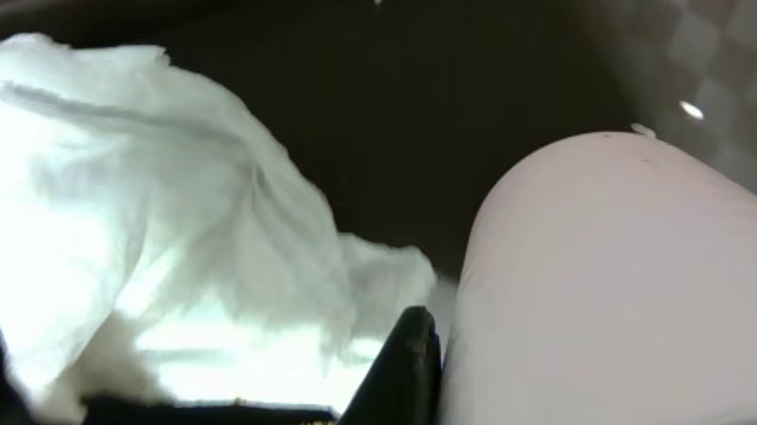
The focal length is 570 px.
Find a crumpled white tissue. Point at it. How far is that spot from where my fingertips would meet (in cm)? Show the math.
Where the fingertips would meet: at (444, 336), depth ~ 9.5 cm
Crumpled white tissue: at (117, 231), depth ~ 10.2 cm
Ahead = object depth - fingertip depth = 10.2 - 9.5 = 0.7 cm
Right of the fingertips ~ -6.0 cm
Down from the fingertips ~ -1.6 cm
Distance = sqrt(ahead**2 + right**2 + down**2) = sqrt(0.7**2 + (-6.0)**2 + (-1.6)**2) = 6.2 cm
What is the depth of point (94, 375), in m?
0.109
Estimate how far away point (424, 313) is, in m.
0.088
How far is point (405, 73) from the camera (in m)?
0.136
